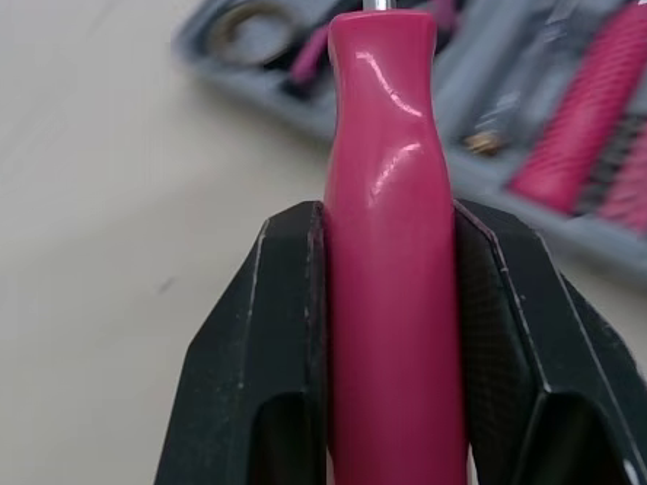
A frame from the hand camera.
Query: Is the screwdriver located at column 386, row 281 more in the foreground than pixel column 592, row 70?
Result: Yep
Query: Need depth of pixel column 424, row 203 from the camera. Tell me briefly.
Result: Looking through the camera, pixel column 424, row 203 is about 8 cm away.
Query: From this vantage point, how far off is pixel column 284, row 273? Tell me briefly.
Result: The distance between the lens and pixel column 284, row 273 is 7 cm.
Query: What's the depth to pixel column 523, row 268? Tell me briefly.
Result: Along the camera's viewing axis, pixel column 523, row 268 is 7 cm out.
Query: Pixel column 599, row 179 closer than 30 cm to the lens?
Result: Yep
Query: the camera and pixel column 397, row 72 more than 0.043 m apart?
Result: Yep
